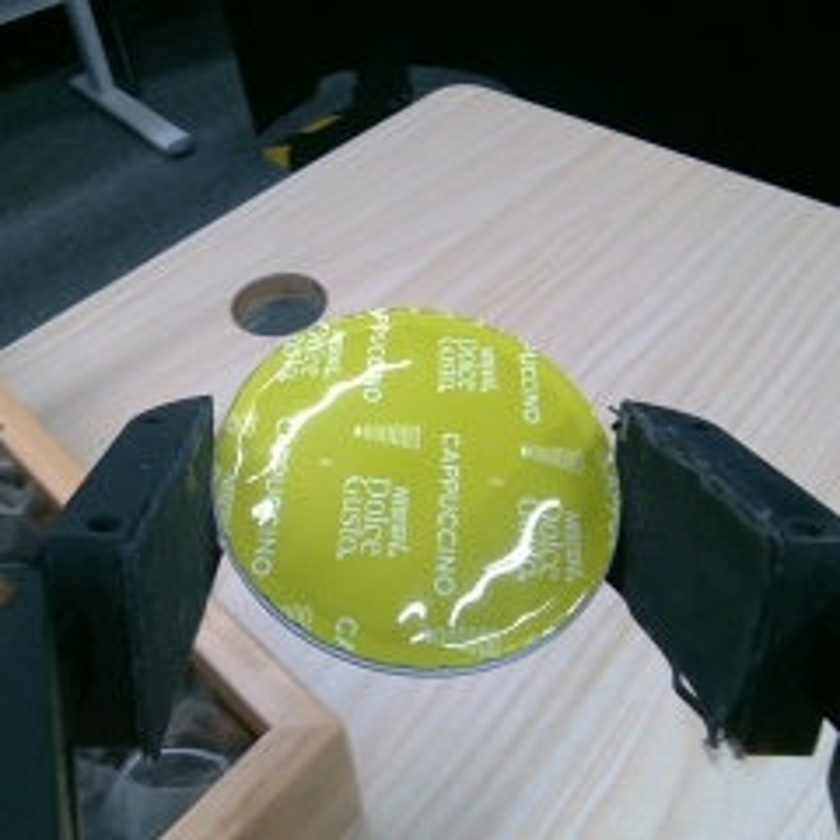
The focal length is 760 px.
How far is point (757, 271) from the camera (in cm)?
38.5
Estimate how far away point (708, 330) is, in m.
0.358
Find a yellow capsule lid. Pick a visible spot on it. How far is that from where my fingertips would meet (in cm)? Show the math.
Where the fingertips would meet: pixel (415, 470), depth ≈ 11.4 cm
Yellow capsule lid: pixel (414, 484), depth ≈ 8.3 cm
Ahead = object depth − fingertip depth = 8.3 − 11.4 = -3.1 cm
Right of the fingertips ≈ -0.3 cm
Down from the fingertips ≈ 0.0 cm
Total distance = √(ahead² + right² + down²) = √((-3.1)² + (-0.3)² + 0.0²) = 3.1 cm
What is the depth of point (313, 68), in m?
1.554
